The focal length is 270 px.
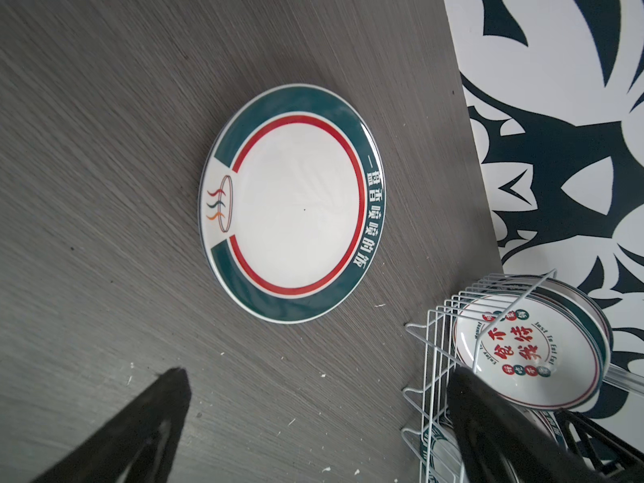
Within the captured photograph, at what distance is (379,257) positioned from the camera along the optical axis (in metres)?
0.37

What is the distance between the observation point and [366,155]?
0.914 feet

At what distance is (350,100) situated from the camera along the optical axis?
293mm

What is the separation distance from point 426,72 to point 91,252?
1.383 feet

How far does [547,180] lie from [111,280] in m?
0.65

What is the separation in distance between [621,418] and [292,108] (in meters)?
1.06

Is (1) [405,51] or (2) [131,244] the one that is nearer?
(2) [131,244]

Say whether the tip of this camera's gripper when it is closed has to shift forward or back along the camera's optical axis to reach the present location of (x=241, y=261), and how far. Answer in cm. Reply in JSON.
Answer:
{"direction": "forward", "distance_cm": 12.3}

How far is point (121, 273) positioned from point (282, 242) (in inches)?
4.91

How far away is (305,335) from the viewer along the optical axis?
0.30m

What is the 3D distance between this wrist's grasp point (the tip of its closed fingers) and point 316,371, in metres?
0.25

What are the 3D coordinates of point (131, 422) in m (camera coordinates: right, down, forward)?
(-0.049, 0.043, 0.069)

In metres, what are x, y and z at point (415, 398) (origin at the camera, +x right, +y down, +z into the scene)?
(0.163, 0.258, 0.490)

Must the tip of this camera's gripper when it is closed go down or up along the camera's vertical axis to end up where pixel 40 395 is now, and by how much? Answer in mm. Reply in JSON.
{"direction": "down", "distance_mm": 45}

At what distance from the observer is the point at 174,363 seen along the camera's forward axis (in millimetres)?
219

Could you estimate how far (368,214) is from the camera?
300 mm

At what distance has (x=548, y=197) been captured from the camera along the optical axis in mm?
522

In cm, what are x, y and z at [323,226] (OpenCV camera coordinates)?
(0.1, -1.5, 27.4)

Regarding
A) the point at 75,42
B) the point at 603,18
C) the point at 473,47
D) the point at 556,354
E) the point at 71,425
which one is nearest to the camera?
the point at 75,42

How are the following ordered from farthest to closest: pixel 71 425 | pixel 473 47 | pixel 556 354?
pixel 556 354 > pixel 473 47 > pixel 71 425

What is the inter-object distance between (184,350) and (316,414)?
19.1 centimetres

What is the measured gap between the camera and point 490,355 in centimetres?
50.1

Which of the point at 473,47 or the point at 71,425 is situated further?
the point at 473,47

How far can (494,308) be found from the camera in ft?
1.52

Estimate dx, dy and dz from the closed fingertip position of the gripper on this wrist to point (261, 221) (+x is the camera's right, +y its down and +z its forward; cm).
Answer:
(-4.9, -6.4, 13.5)

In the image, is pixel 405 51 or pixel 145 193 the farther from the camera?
pixel 405 51

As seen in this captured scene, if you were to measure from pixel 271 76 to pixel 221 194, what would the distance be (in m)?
0.11
